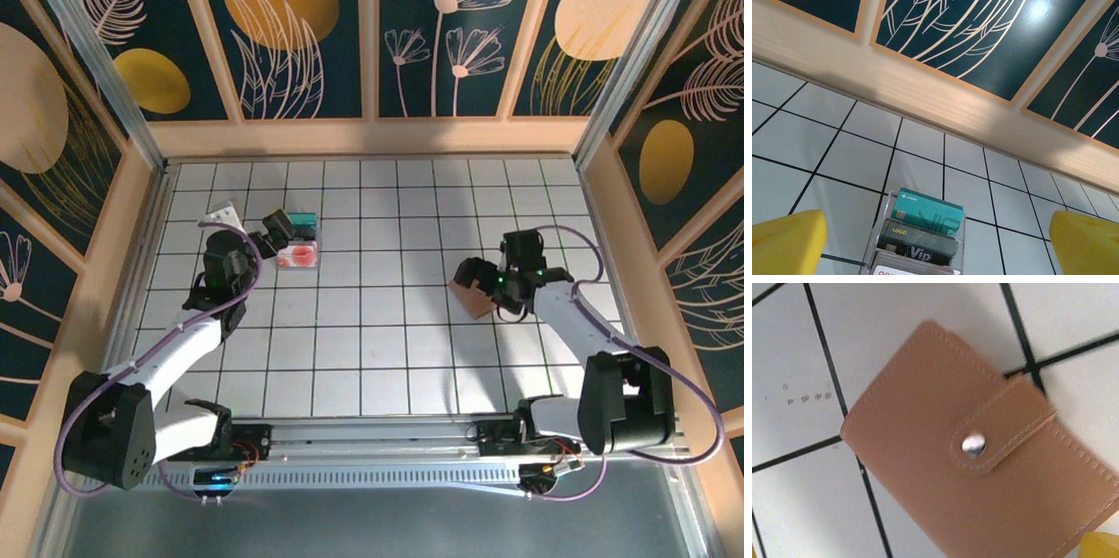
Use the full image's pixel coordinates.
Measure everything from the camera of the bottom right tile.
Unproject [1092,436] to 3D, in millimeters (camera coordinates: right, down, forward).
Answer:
(64, 7, 139)

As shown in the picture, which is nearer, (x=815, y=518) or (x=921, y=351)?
(x=921, y=351)

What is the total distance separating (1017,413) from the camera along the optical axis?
0.129 m

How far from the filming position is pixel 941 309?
0.518 feet

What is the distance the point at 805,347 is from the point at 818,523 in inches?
4.18

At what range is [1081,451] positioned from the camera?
0.417 ft

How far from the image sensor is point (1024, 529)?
132 millimetres

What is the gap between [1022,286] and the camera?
0.476 ft

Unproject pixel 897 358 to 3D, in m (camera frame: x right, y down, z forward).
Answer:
(-0.018, -0.028, 0.149)

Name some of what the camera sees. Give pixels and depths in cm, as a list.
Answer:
- card holder (987, 462): 13.1 cm

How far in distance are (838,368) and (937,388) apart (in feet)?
0.226

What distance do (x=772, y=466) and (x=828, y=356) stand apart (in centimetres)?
8.2

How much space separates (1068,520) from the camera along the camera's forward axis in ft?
0.420

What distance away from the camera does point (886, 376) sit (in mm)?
150

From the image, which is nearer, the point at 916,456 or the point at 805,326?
the point at 916,456

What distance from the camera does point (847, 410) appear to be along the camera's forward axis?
0.592 feet

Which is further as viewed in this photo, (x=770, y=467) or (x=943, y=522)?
(x=770, y=467)

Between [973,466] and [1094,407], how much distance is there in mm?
55
